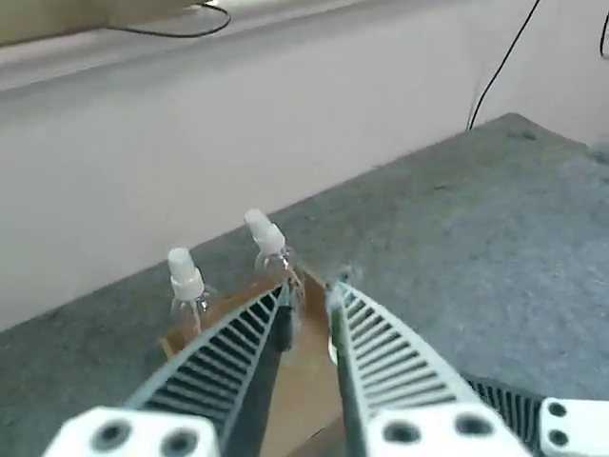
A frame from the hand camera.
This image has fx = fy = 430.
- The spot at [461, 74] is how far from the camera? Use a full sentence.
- In this image, the depth of the spot at [461, 74] is roughly 65.8 cm.
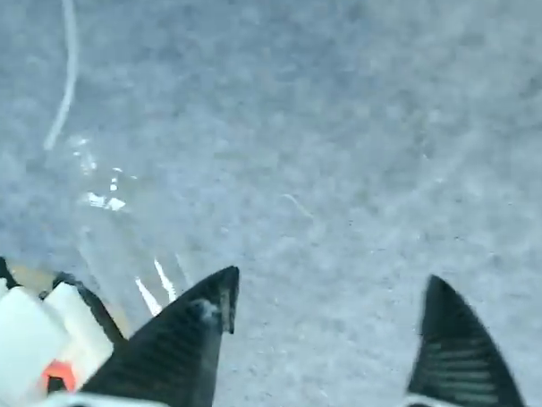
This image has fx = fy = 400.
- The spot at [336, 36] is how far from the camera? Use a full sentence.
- In this image, the depth of the spot at [336, 36] is roughly 14.7 cm.
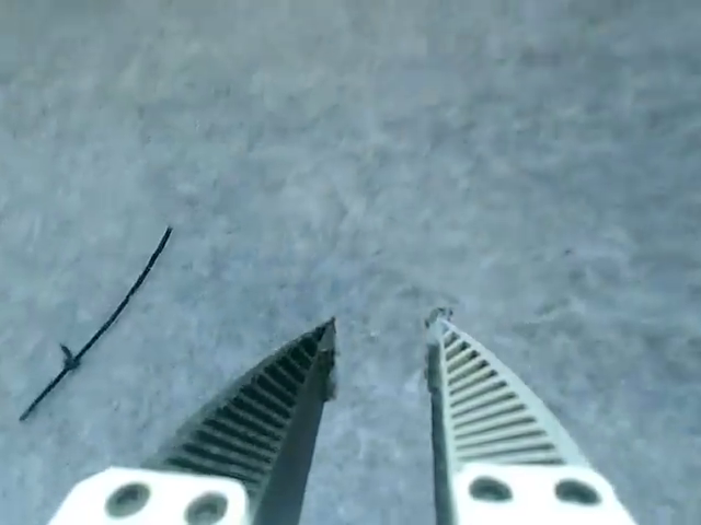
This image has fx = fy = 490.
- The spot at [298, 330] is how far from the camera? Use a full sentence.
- In this image, the depth of the spot at [298, 330] is roughly 19.6 cm.
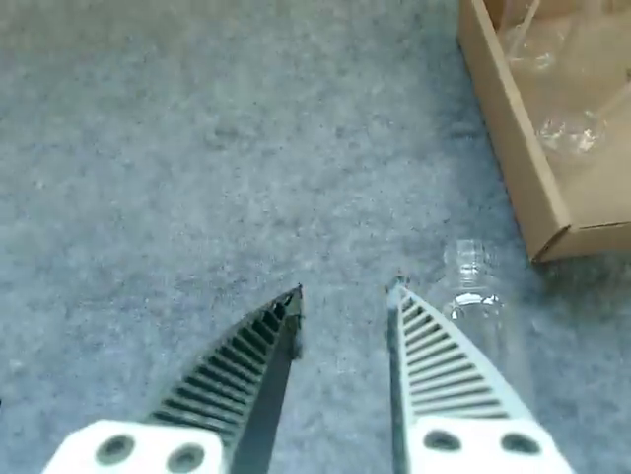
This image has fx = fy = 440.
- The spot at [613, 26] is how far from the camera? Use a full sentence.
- In this image, the depth of the spot at [613, 26] is roughly 25.2 cm.
